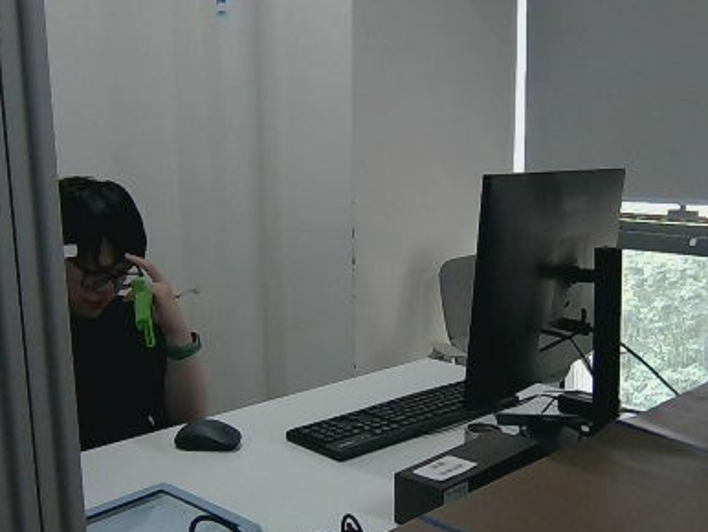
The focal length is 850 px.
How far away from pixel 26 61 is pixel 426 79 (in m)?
2.21

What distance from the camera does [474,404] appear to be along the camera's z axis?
1.12 metres

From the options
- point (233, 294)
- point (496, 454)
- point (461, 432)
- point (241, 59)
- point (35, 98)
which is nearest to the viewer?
point (35, 98)

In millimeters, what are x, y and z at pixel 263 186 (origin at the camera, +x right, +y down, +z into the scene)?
(-281, -247, 2690)

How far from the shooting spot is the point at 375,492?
118.1 centimetres

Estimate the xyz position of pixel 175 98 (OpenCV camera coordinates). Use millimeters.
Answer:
(-566, -532, 2775)

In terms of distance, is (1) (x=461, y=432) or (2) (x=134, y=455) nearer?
(2) (x=134, y=455)

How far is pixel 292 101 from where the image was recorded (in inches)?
101.30

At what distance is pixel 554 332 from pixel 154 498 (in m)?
0.63

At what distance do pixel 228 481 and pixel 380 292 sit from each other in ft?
4.59

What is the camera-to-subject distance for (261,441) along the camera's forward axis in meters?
1.40

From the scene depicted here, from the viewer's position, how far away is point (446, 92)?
8.979 ft

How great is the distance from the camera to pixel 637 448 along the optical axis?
3.464 ft

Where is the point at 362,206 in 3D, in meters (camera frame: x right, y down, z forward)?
(0.025, -0.174, 2.506)

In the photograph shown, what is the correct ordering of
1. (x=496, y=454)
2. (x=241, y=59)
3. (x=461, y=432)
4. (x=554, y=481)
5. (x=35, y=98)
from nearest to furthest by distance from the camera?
(x=35, y=98), (x=554, y=481), (x=496, y=454), (x=461, y=432), (x=241, y=59)

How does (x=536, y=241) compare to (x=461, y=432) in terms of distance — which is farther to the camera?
(x=461, y=432)

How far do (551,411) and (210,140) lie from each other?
1638 mm

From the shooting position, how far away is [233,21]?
8.451 ft

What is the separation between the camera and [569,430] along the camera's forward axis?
130.0 cm

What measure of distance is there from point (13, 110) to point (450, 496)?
0.72m

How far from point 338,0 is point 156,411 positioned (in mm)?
1341

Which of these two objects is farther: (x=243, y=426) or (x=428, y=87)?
(x=428, y=87)

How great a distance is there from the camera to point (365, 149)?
2493mm
